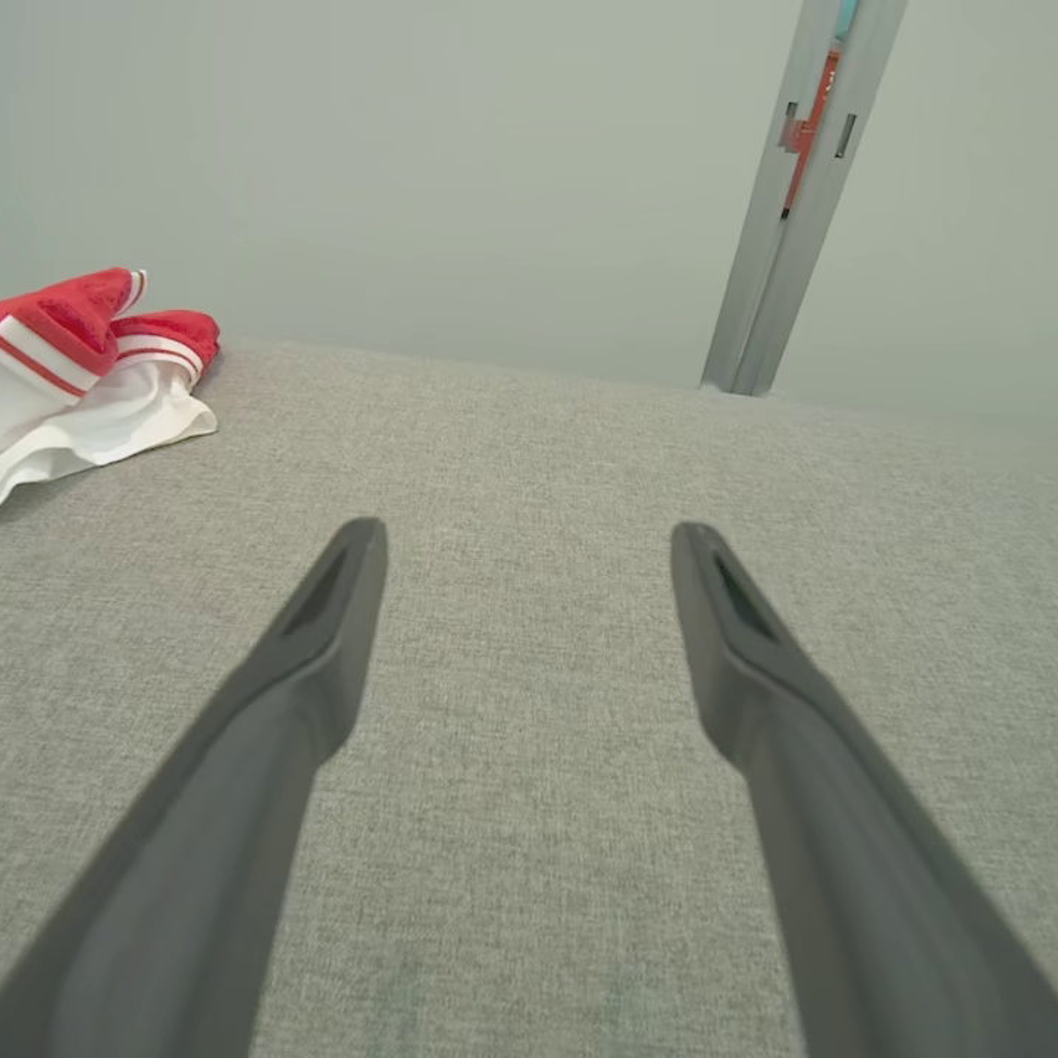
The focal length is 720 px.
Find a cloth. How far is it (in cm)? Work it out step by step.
Position in the image: (19, 431)
Endpoints: (23, 309), (90, 466)
Size in the image = sqrt((90 - 23)^2 + (466 - 309)^2) = 171 px
Real size: about 6.5 cm
Distance = focal length * real size / size in the image = 720 * 6.5 / 171 = 27.4 cm
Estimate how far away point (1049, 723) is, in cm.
23.2
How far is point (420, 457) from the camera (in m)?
0.324
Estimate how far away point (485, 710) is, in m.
0.216
